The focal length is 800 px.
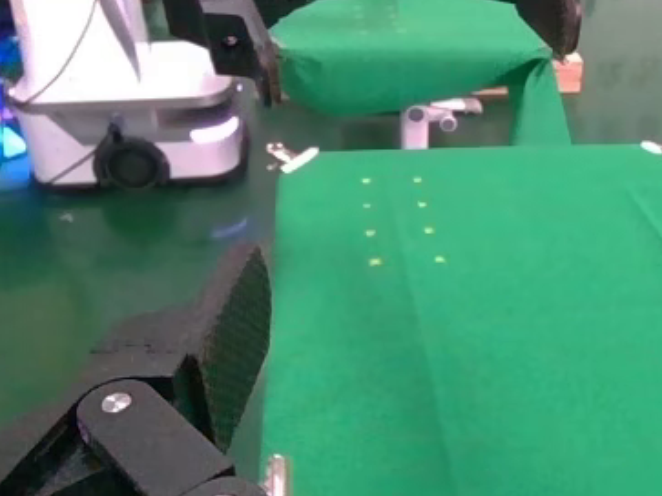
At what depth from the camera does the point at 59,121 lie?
198.5 centimetres

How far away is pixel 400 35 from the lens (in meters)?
1.479

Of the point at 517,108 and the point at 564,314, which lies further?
the point at 517,108

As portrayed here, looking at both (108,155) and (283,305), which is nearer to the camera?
(283,305)

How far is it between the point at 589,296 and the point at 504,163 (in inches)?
11.97

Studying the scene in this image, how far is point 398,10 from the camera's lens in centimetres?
159.1

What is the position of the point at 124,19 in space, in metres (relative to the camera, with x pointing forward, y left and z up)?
(1.932, 0.468, 0.533)

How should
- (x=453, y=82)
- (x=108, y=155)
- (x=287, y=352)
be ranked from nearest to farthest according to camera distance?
(x=287, y=352) < (x=453, y=82) < (x=108, y=155)

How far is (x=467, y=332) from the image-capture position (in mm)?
795

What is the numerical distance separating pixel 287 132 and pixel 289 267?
1.356 meters

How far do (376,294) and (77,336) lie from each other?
3.229ft

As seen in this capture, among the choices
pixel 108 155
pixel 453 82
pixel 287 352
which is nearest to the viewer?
pixel 287 352

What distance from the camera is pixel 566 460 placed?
65.2cm

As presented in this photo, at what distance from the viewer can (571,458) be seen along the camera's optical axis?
653 millimetres

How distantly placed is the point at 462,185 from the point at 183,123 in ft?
3.647

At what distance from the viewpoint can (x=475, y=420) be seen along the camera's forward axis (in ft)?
2.299

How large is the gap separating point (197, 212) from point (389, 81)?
2.314 ft

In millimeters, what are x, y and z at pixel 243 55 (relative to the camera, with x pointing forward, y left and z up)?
(265, 27, 63)

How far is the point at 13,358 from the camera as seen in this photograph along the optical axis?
1641 mm

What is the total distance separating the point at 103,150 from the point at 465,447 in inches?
60.12

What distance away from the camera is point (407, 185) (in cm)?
104.4

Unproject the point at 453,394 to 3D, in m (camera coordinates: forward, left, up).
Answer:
(0.728, -0.113, -0.135)
